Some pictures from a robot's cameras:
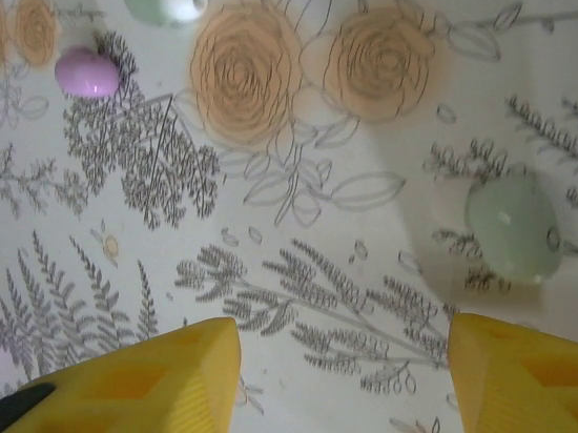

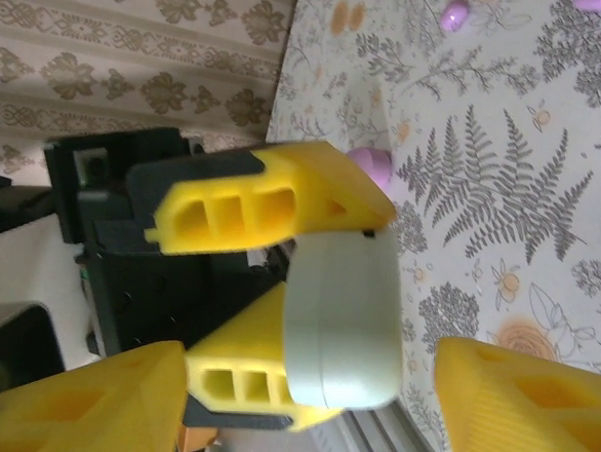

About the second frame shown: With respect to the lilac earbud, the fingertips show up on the left side of the frame.
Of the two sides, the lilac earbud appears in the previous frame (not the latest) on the left.
